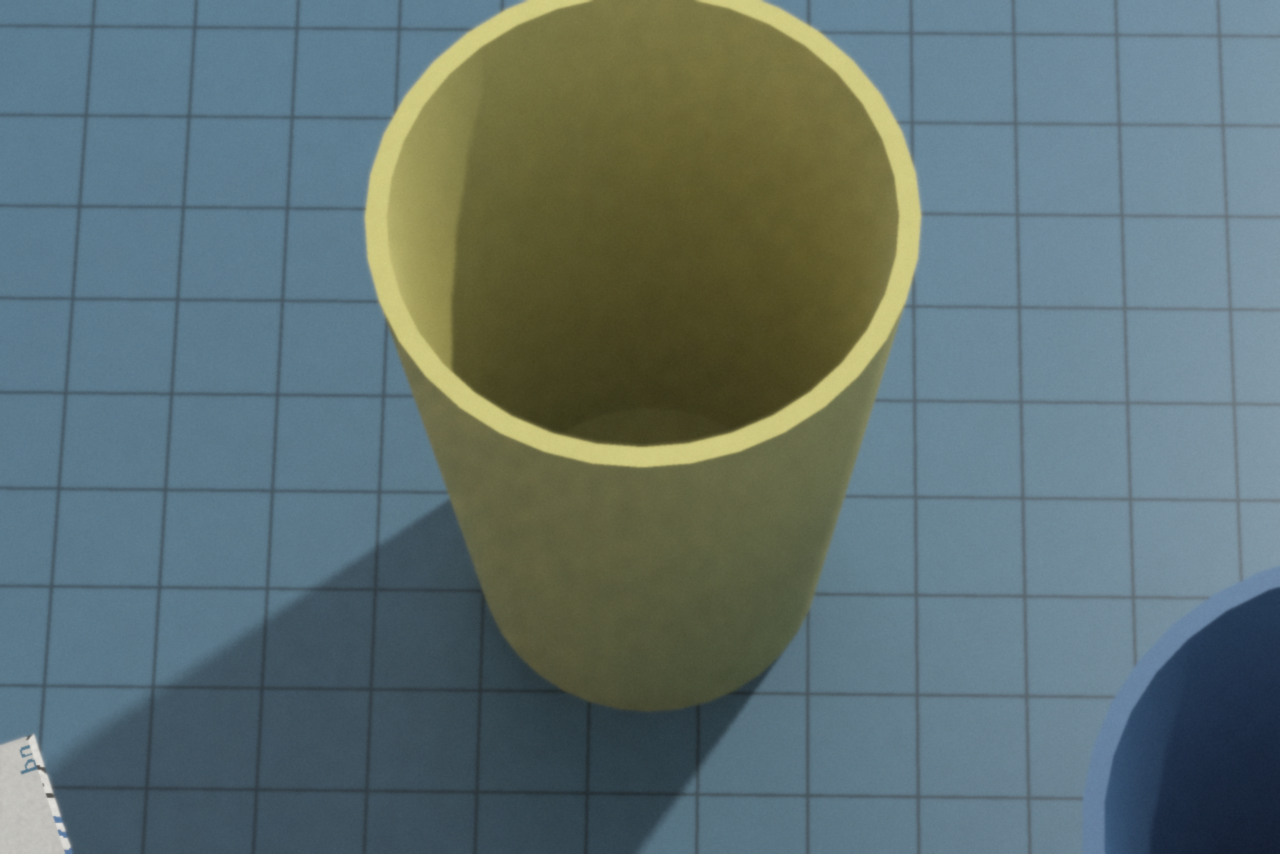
Operator: is the camera less than 50 cm away from the cup at pixel (644,312)
Answer yes or no.
Robot: no
Operator: Say how far pixel (389,14) is from the cup at pixel (644,312). (Unit: cm)
Robot: That's roughly 9.0 cm.
Operator: If you measured straight from pixel (517,45) to pixel (336,585) with a ruler, what would you get in cm?
Robot: My estimate is 11.8 cm.
